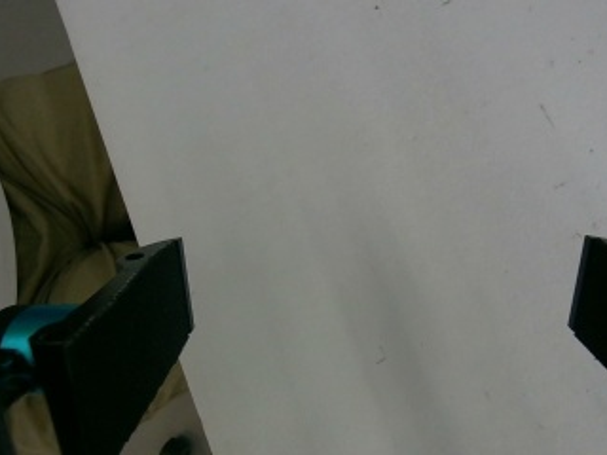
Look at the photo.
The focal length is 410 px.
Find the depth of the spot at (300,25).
It's 25.1 centimeters away.
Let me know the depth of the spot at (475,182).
That's 21.4 centimeters.
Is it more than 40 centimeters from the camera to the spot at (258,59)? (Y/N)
N
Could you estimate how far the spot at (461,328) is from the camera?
20.2 centimeters.
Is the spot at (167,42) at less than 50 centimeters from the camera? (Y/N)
Y
